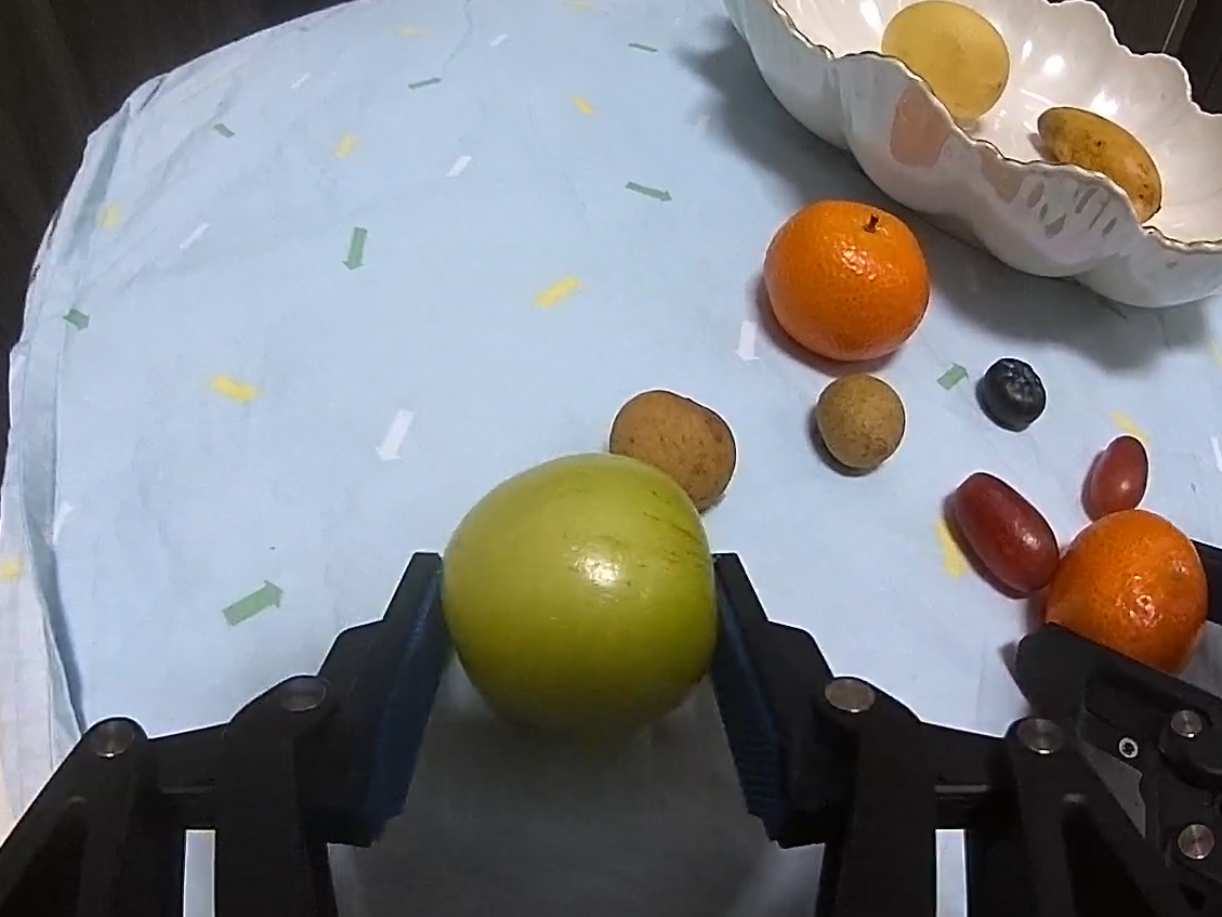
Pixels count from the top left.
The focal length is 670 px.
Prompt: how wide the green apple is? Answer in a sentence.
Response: To grasp the green apple, the gripper must open about 1.7 inches.

